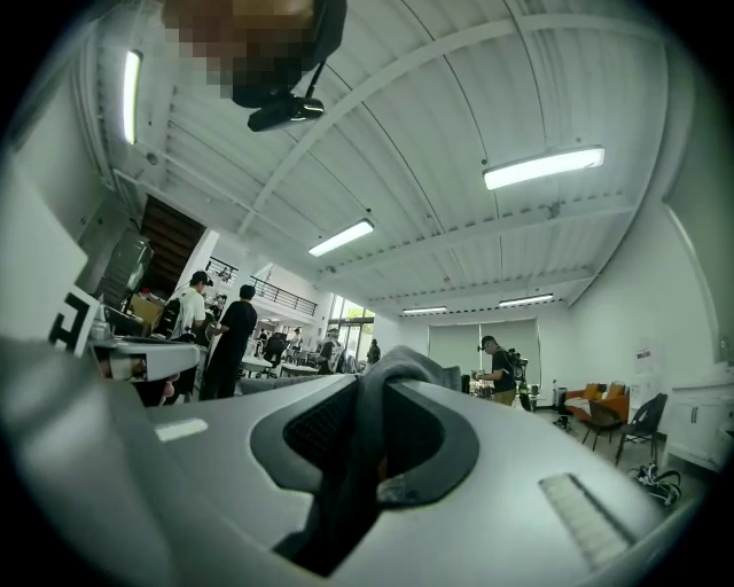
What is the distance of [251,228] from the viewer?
260.1 cm

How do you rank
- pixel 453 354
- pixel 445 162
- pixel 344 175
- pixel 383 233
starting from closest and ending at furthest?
pixel 445 162
pixel 344 175
pixel 383 233
pixel 453 354

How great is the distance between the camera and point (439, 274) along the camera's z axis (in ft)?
10.53

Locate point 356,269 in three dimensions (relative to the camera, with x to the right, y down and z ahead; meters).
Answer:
(-0.255, -0.371, 3.120)

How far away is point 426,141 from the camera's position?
1.19 metres

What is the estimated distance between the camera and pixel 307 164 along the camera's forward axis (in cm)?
151.9

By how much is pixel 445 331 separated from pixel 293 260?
4868 mm

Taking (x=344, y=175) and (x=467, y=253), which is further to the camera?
(x=467, y=253)

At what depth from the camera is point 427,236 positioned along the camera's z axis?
2.34 metres

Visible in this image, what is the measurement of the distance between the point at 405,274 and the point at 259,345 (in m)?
3.05

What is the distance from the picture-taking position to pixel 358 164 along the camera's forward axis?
4.899ft

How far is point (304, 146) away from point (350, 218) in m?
1.11

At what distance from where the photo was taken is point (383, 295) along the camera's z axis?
15.152 ft

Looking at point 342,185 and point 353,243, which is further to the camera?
point 353,243

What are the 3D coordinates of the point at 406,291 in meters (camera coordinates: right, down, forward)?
(0.893, 0.035, 4.183)

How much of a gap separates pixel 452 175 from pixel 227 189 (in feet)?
9.25

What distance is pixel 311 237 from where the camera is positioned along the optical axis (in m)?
2.71

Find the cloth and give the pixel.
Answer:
(365, 448)
